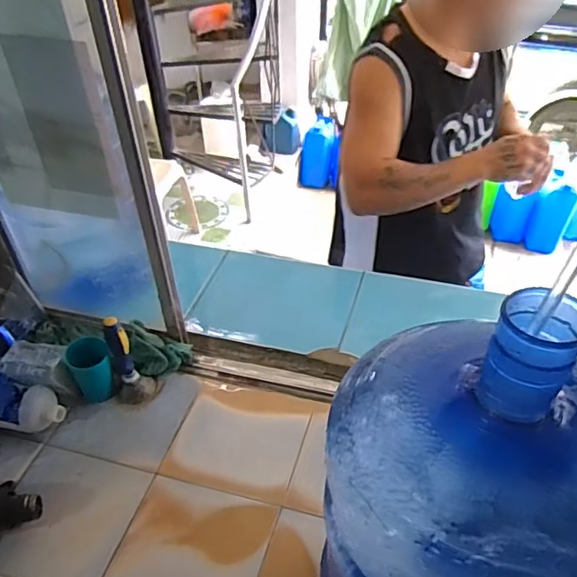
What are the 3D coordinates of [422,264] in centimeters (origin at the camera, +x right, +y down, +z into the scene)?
(34.9, -5.3, 141.8)

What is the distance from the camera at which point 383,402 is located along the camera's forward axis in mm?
405

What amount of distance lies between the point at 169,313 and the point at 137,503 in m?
0.33

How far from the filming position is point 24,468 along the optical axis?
82.5 centimetres

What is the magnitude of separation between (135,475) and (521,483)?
624mm

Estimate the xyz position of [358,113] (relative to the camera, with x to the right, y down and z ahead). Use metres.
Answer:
(0.141, -0.345, 1.150)

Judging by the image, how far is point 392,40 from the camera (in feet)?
3.67

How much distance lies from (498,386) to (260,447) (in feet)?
1.79

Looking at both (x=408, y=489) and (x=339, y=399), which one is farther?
(x=339, y=399)

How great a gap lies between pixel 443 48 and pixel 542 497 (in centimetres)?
107.3

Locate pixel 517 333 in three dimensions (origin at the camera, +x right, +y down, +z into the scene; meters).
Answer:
(0.141, 0.029, 0.329)

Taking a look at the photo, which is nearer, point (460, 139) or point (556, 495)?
point (556, 495)

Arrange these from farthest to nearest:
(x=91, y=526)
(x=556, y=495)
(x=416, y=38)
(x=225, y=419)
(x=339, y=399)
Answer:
(x=416, y=38), (x=225, y=419), (x=91, y=526), (x=339, y=399), (x=556, y=495)

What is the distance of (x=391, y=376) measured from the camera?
0.42 m

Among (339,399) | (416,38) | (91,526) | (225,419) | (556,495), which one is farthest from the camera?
(416,38)

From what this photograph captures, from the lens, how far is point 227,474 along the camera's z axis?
797 millimetres

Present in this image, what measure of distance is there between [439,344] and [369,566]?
19.3 cm

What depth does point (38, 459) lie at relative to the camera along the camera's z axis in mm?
836

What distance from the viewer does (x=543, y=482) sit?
0.34m

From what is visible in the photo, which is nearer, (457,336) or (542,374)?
(542,374)

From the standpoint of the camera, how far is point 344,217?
1484 millimetres

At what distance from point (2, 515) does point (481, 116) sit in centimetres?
120.6

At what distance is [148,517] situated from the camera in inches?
29.35
